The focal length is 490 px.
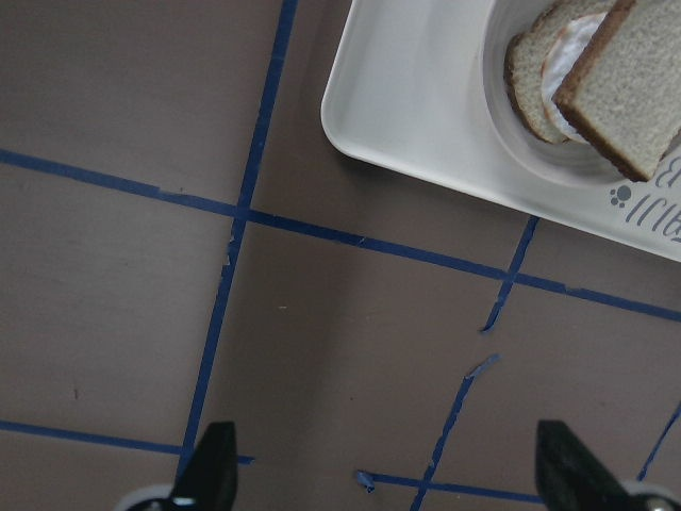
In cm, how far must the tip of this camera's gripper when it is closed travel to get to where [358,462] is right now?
35.5

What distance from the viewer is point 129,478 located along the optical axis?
45.9 centimetres

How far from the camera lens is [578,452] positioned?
0.404 feet

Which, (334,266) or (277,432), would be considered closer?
(334,266)

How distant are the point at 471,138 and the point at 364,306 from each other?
16.5cm

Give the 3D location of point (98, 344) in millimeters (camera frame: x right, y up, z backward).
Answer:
(-204, -72, -411)

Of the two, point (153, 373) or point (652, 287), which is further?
point (652, 287)

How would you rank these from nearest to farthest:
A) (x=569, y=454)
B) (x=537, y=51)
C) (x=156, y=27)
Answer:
(x=569, y=454)
(x=156, y=27)
(x=537, y=51)

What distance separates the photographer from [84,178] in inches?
14.44

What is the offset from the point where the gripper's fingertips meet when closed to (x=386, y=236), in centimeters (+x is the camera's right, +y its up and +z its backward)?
(2.4, 7.5, -25.2)

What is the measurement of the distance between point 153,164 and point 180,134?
0.100 ft

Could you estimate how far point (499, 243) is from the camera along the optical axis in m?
0.427

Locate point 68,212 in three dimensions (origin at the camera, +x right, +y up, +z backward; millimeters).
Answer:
(-208, 34, -373)

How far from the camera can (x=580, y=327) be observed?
464 millimetres

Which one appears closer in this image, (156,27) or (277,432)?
(156,27)

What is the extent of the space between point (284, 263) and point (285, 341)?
7.2cm

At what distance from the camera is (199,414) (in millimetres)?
445

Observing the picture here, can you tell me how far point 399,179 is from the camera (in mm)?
398

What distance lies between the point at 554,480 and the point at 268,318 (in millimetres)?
315

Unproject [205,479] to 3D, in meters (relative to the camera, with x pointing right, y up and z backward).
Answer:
(-0.032, -0.052, -0.116)

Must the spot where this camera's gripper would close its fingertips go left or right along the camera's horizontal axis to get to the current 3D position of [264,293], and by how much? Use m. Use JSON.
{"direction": "left", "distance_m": 0.079}

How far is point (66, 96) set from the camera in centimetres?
34.7

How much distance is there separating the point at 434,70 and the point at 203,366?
309 mm

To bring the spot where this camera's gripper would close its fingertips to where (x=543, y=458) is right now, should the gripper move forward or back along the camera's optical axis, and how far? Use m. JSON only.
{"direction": "back", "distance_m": 0.020}

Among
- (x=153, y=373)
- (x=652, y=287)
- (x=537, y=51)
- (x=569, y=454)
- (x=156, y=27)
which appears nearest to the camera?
(x=569, y=454)

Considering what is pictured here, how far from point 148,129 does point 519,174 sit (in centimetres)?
29.3

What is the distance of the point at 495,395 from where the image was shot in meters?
0.476
